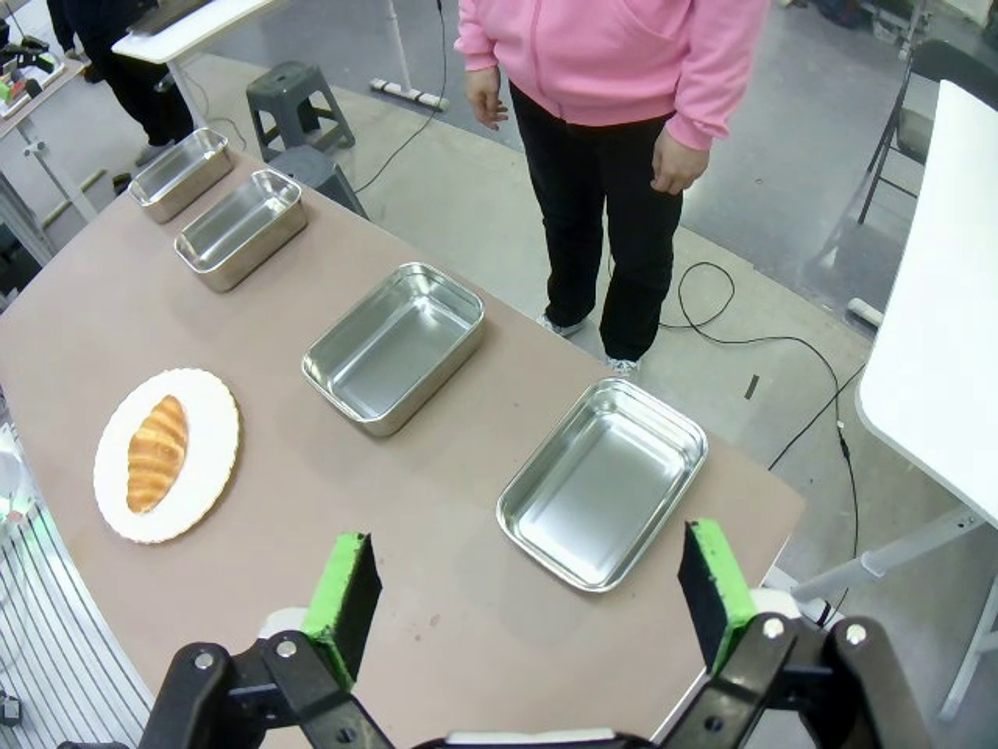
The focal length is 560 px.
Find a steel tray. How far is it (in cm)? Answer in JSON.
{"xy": [590, 500], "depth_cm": 53.7}
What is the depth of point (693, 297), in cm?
174.8
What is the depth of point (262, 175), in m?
0.759
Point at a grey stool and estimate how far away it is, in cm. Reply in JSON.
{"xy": [283, 92], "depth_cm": 203.5}
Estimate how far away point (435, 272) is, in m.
0.621
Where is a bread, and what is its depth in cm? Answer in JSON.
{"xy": [158, 448], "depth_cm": 55.5}
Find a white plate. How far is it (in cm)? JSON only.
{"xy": [203, 394], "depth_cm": 62.2}
